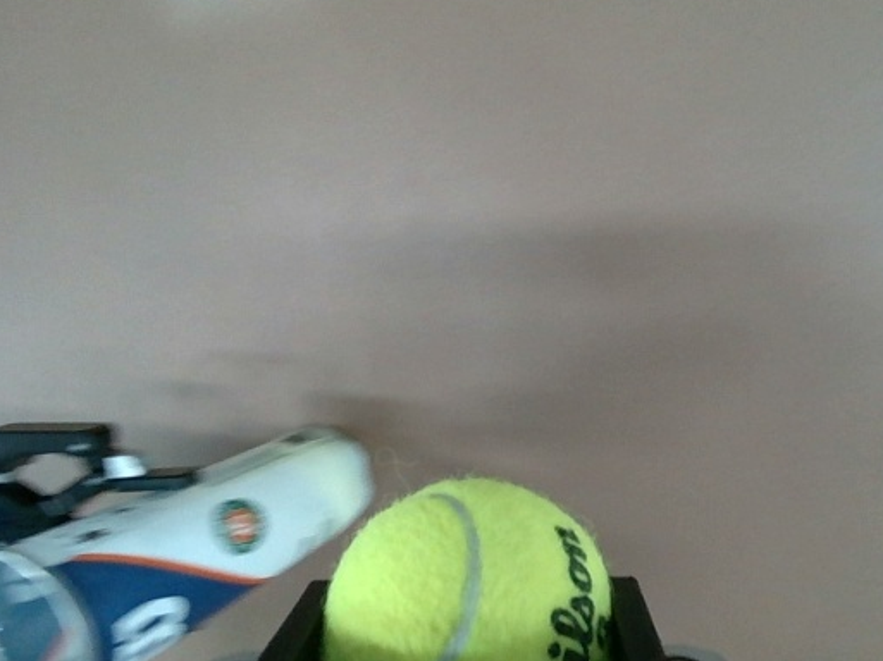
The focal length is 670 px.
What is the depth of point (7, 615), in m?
0.301
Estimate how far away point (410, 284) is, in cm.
41.4
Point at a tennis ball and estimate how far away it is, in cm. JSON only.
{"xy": [469, 601], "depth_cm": 12.6}
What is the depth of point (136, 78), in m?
0.468
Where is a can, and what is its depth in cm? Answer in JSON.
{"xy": [67, 608], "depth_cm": 26.5}
